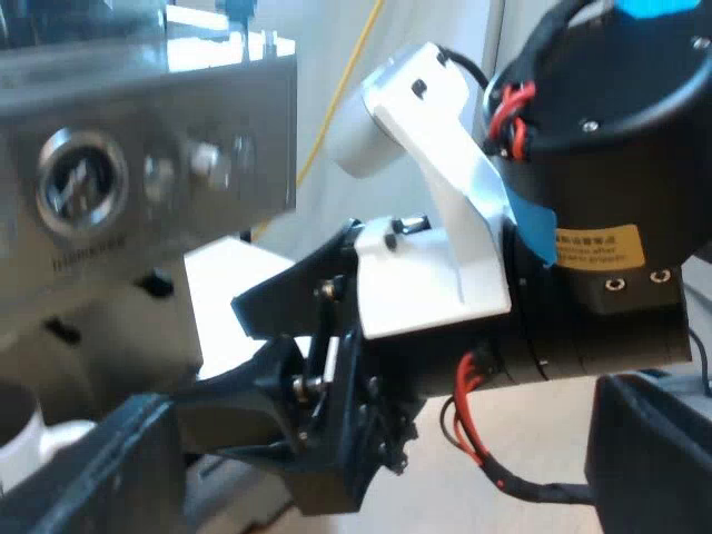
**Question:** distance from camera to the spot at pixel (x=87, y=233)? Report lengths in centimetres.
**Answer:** 31.1

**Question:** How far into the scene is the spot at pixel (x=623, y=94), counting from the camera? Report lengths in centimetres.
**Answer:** 16.3

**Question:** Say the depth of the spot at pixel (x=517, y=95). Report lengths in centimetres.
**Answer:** 17.4

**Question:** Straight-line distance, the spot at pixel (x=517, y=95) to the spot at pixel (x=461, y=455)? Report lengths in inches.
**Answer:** 17.7

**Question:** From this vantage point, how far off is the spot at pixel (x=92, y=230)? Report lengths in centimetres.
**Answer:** 31.3

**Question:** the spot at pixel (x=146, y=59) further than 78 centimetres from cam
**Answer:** no

